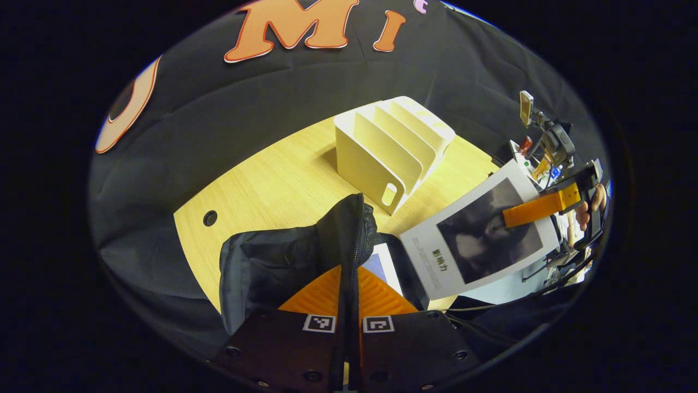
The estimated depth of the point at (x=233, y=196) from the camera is 45.2 cm.
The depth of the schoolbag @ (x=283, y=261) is 30.0 cm.
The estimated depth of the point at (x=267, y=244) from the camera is 31.7 cm.
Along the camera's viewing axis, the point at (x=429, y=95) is 80.3 cm out.
